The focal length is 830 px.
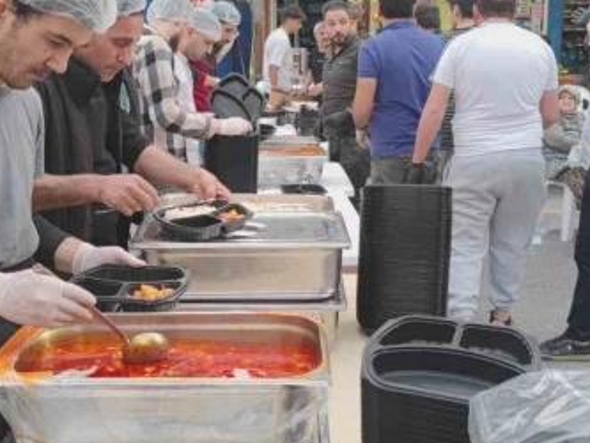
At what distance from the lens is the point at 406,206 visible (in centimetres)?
216

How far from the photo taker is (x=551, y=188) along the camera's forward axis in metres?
7.80

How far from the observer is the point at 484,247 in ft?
13.2

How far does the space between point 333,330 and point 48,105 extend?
1003mm

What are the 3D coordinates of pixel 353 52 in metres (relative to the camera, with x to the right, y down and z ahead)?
(0.38, -1.11, 5.46)

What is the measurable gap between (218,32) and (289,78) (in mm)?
4438

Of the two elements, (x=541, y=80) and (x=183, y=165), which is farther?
(x=541, y=80)

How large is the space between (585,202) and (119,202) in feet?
9.08

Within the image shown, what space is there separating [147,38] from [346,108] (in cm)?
203

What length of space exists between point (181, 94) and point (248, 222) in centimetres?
171

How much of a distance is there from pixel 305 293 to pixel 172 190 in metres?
1.26

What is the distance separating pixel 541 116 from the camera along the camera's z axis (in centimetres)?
407

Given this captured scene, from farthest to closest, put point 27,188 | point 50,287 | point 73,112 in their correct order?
point 73,112 > point 27,188 > point 50,287

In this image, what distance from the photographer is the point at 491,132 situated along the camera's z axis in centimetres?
386

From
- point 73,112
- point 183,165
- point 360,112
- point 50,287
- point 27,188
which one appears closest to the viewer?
point 50,287

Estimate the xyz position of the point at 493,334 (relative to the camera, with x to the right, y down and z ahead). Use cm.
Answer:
(31, 18, 134)

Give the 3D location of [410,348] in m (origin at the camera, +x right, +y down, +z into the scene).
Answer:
(0.17, 0.19, 1.25)

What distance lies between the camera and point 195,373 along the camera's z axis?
4.73ft

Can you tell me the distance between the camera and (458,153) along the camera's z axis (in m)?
3.97

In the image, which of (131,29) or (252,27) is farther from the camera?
(252,27)

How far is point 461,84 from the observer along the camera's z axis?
12.8 ft

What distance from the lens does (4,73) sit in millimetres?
1617

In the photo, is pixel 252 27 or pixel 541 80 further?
pixel 252 27
